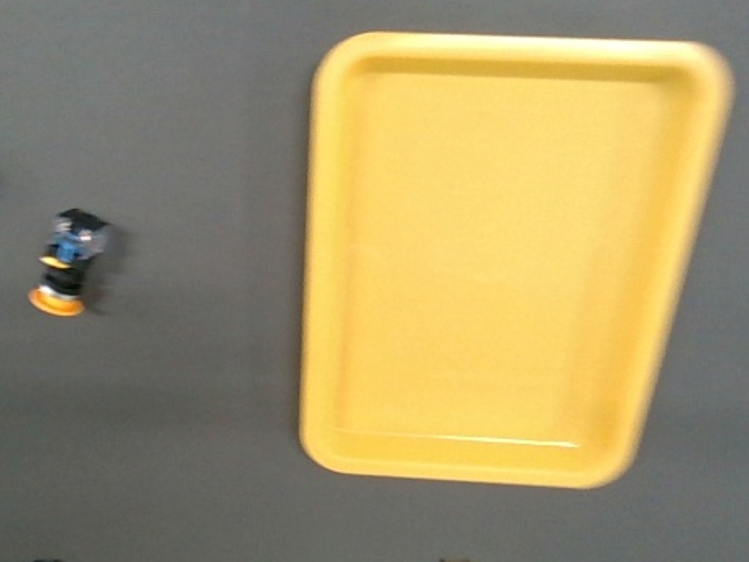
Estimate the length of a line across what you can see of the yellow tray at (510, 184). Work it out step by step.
Real size ≈ 33.8 cm
Edge pixels: (506, 482), (524, 37)
Apparent size = √((524 − 506)² + (482 − 37)²) = 445 px
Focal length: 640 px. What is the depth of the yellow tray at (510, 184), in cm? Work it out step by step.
Distance from the camera = focal length × real size ÷ apparent size = 640 × 33.8 ÷ 445 = 48.6 cm
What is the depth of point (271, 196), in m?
0.48
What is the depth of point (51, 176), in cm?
49.4
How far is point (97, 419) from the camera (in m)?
0.57
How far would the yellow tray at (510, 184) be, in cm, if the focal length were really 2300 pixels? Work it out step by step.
Distance from the camera = focal length × real size ÷ apparent size = 2300 × 33.8 ÷ 445 = 174.7 cm
